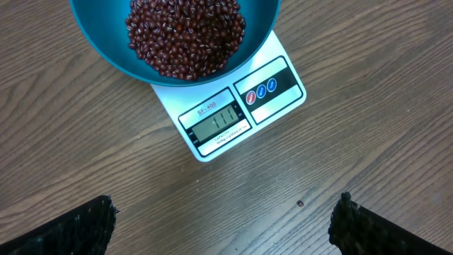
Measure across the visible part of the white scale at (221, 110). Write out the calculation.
Actual span ≈ 15.2 cm
Edges: (175, 125), (288, 58)
Span in pixels = √((288 − 175)² + (125 − 58)²) = 131 px
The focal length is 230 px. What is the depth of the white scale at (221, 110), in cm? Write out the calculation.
Depth = focal length × actual span ÷ span in pixels = 230 × 15.2 ÷ 131 = 26.7 cm
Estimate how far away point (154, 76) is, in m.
0.219
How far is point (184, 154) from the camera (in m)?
0.279
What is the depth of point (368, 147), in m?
0.295
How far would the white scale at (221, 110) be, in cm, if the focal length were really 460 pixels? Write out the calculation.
Depth = focal length × actual span ÷ span in pixels = 460 × 15.2 ÷ 131 = 53.4 cm
